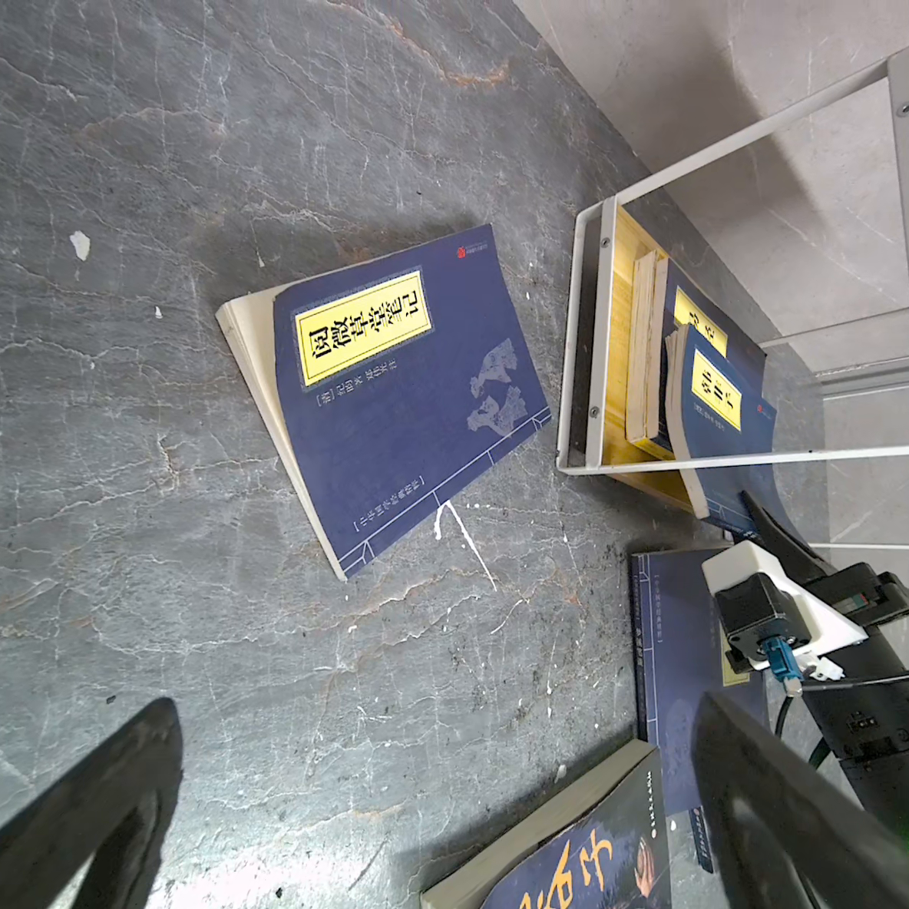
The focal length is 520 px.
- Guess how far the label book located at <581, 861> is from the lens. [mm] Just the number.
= 316
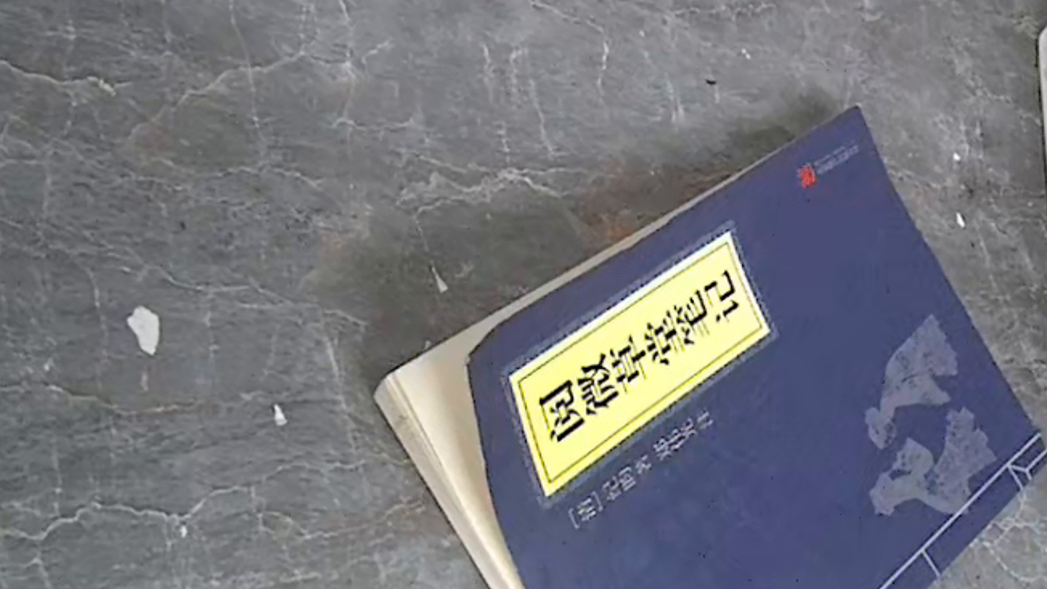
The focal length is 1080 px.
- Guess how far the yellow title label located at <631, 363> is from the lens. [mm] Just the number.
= 280
